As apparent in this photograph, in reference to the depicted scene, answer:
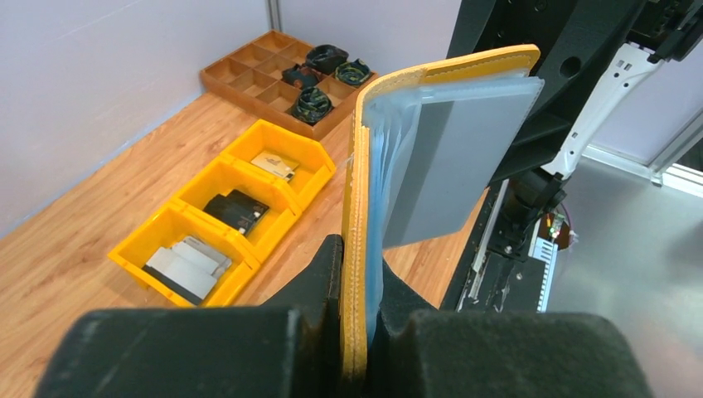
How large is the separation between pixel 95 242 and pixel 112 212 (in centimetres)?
6.4

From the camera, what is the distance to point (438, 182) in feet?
0.469

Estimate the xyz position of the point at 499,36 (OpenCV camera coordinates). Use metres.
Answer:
(0.073, -0.086, 0.183)

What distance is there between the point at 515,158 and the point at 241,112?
76.0 centimetres

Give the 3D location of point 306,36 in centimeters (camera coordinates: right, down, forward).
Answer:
(-14.5, -46.8, 100.5)

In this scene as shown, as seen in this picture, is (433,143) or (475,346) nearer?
(475,346)

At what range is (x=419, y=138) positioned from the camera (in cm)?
11.9

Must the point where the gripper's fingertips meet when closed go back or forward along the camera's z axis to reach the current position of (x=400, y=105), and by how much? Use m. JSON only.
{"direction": "back", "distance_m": 0.043}

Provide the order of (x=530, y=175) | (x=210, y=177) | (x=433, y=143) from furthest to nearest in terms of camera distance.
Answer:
(x=210, y=177)
(x=530, y=175)
(x=433, y=143)

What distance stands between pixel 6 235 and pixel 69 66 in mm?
310

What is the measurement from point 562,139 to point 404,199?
11.7cm

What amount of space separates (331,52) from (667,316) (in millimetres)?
867

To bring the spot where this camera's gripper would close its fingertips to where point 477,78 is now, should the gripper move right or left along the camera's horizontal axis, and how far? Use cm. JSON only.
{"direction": "right", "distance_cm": 4.0}

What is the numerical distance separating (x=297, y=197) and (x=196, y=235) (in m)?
0.177

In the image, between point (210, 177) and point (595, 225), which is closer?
point (210, 177)

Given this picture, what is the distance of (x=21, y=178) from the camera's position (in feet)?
1.972

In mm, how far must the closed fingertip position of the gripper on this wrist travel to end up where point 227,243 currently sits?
451

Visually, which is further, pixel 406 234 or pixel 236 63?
pixel 236 63

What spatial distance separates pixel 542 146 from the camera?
0.205 metres

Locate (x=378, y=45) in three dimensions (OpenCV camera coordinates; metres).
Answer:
(0.053, -0.406, 0.920)

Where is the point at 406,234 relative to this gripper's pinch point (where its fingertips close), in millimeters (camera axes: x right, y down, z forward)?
(23, -4, 17)

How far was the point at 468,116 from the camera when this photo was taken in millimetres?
121

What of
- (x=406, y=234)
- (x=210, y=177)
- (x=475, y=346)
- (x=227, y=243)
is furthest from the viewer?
(x=210, y=177)

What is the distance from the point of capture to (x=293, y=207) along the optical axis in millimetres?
624

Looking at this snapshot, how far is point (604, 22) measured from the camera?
149 millimetres

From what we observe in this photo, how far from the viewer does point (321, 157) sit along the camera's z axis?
27.01 inches

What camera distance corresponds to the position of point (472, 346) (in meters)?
0.032
